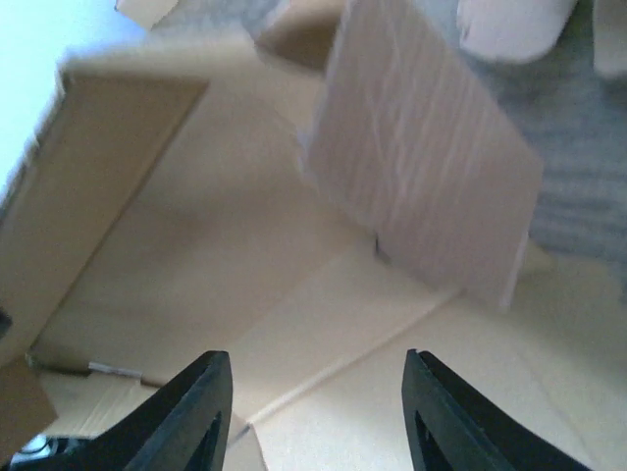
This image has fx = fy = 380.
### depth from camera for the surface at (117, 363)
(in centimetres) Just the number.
20.1

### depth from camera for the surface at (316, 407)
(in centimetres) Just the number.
22.9

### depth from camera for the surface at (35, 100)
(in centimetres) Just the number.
58.3

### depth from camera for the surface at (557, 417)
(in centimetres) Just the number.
14.9

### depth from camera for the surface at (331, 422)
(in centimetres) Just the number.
22.0

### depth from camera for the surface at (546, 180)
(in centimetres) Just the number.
17.0

